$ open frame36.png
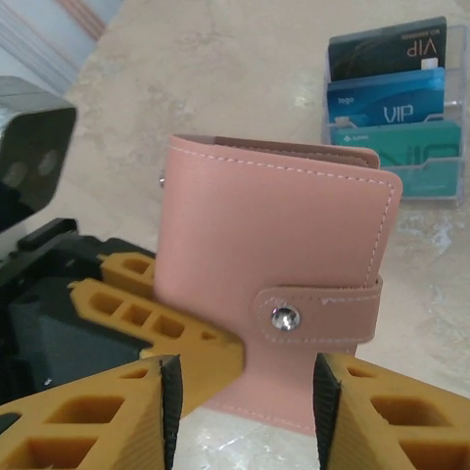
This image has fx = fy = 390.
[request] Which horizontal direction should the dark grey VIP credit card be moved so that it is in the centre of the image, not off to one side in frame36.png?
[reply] left
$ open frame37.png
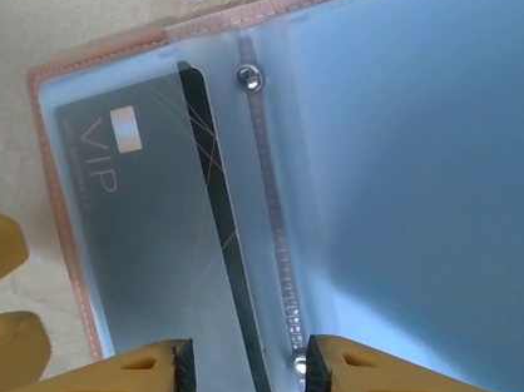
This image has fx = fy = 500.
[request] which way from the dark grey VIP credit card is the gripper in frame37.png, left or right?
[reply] right
